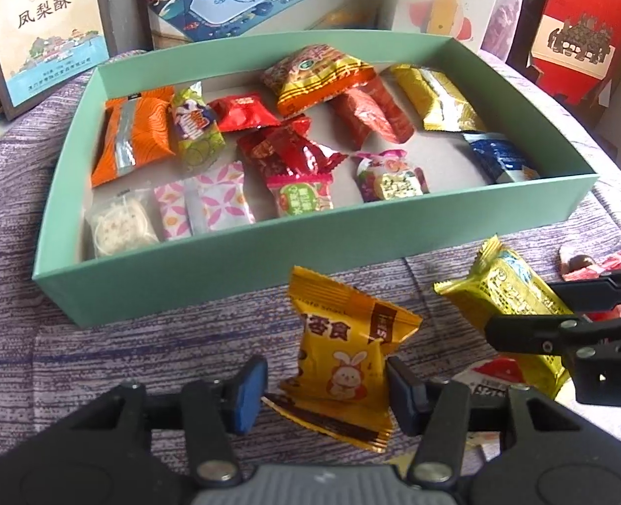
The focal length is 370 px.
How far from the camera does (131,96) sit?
0.306 meters

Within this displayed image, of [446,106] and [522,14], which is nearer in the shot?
[446,106]

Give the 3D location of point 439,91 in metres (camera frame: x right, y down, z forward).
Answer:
(0.124, -0.158, 0.319)

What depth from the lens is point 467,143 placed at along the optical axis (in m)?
0.308

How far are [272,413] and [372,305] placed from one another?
3.06 inches

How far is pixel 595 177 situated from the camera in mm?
221

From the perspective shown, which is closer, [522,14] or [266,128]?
[266,128]

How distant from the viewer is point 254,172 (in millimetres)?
261

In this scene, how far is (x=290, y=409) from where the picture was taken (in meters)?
0.135

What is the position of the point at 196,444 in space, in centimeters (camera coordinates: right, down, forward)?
(-2.4, 3.9, 6.6)

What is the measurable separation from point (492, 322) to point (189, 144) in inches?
9.28

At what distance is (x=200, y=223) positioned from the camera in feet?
0.723

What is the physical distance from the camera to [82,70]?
0.364 meters

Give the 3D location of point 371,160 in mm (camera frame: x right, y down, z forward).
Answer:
(46, -69, 270)

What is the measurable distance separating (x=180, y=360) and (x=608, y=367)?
194mm

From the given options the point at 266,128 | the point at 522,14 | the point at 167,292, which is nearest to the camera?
the point at 167,292

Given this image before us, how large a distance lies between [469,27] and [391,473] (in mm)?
534

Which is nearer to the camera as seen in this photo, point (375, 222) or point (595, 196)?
point (375, 222)

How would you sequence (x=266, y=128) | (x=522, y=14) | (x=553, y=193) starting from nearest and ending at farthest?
(x=553, y=193) < (x=266, y=128) < (x=522, y=14)

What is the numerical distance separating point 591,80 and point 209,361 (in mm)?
1218

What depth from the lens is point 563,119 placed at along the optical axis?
1.331ft

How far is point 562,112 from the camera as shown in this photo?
0.429m

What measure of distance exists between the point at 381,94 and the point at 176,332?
27.1 cm
